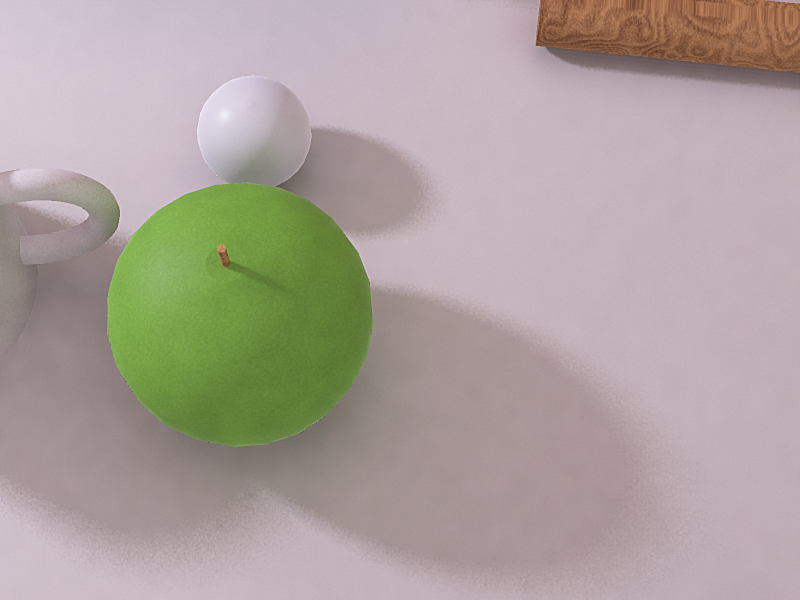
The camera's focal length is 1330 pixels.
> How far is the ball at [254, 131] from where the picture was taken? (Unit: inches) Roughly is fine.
18 inches.
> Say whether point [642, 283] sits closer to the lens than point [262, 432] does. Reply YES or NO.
NO.
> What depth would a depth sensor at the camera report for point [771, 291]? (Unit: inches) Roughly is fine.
18 inches.
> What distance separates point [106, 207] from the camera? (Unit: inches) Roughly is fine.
17 inches.
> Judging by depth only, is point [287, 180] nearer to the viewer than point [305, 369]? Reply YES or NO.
NO.
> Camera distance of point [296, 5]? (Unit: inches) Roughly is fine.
20 inches.
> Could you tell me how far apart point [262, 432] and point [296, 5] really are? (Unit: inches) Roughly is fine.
7 inches.
